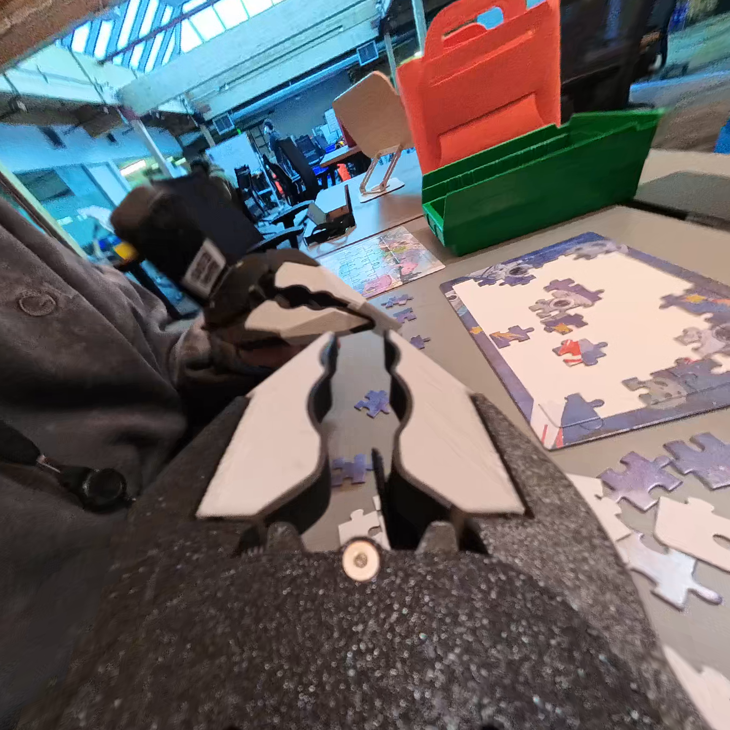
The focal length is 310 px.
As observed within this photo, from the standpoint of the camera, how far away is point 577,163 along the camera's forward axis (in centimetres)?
42.0

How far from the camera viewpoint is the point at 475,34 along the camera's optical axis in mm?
645

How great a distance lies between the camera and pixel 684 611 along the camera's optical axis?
142mm

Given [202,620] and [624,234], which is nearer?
[202,620]

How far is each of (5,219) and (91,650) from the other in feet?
1.259

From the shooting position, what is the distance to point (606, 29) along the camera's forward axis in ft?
3.044

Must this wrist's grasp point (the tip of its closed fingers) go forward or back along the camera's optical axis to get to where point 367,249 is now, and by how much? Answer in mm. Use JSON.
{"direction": "forward", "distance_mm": 544}

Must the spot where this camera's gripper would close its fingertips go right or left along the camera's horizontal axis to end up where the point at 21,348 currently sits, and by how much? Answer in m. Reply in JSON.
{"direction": "left", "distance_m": 0.255}

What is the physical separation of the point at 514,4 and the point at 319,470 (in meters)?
0.860

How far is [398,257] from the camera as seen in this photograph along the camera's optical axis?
0.595 metres

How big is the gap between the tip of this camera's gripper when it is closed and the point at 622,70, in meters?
1.316

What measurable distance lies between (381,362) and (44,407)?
300mm

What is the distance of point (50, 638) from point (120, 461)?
117mm

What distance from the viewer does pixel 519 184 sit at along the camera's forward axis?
0.434 meters

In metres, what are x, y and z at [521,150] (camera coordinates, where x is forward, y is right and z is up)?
(0.577, 0.296, 0.404)

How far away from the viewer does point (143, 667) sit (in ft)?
0.133

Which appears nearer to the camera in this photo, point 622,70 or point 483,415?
point 483,415

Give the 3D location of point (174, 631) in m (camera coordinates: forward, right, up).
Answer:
(0.044, -0.027, -0.038)

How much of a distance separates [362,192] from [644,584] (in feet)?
4.289

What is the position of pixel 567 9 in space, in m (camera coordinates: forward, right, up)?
(1.039, 0.687, 1.206)

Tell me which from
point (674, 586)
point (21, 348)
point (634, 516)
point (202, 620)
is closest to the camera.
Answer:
point (202, 620)

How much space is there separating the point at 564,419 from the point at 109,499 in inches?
14.00

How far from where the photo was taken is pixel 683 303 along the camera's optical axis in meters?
0.276

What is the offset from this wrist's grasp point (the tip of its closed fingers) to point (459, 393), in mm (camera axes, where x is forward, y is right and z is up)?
(-57, 30, -24)

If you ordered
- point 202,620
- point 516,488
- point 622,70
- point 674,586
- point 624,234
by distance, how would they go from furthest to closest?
1. point 622,70
2. point 624,234
3. point 674,586
4. point 516,488
5. point 202,620

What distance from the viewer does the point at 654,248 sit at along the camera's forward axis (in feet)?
1.153

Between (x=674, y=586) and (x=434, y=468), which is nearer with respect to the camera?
(x=434, y=468)
